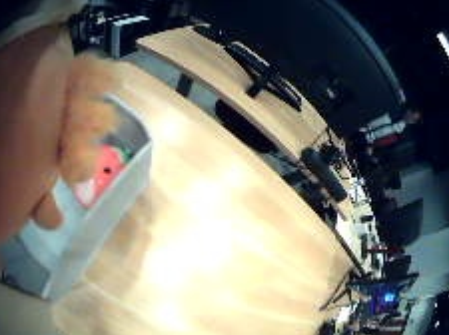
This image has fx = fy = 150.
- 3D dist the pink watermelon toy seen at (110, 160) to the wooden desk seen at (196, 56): 19.5 inches
